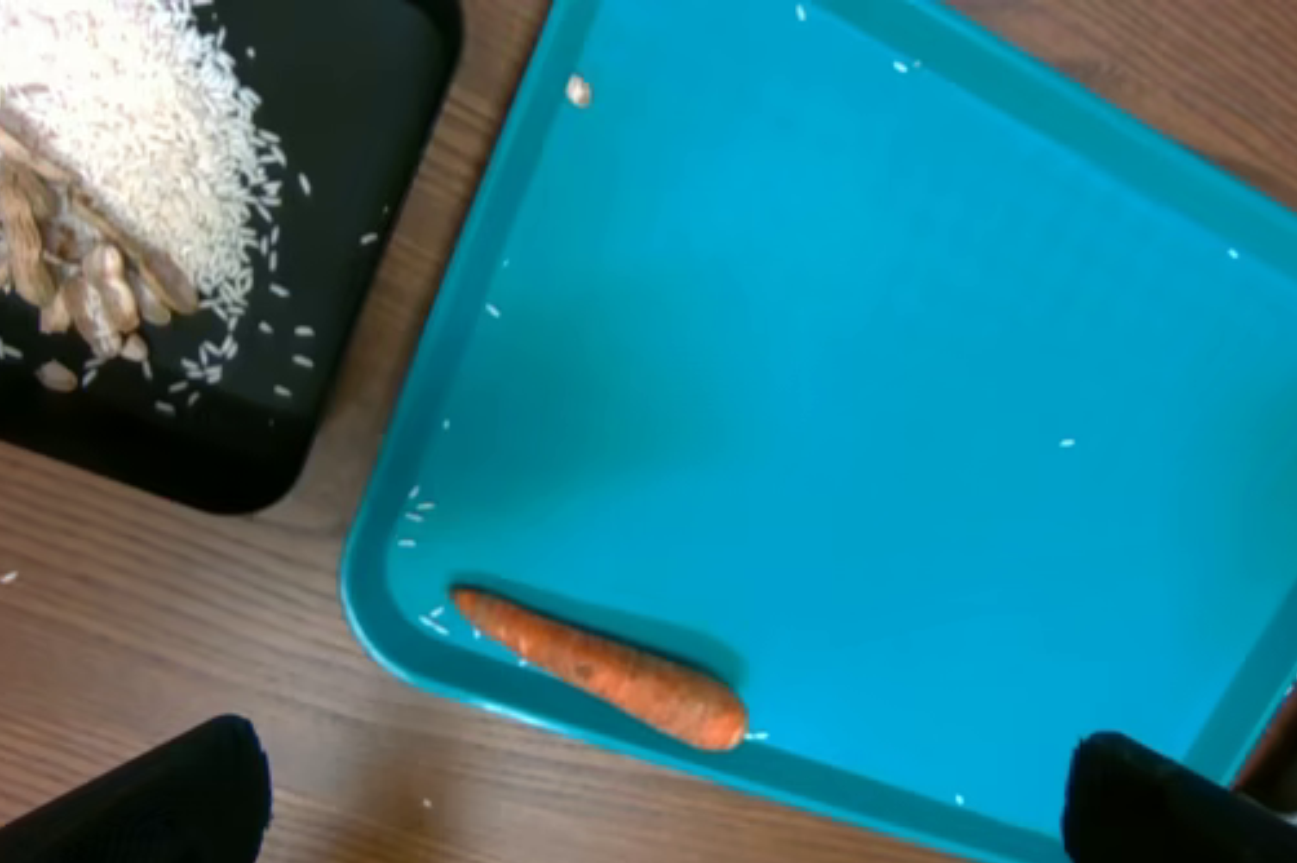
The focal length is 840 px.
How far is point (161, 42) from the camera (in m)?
0.262
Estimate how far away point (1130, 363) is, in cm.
34.4
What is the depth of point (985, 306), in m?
0.328
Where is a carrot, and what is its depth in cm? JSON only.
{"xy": [657, 688], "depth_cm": 32.7}
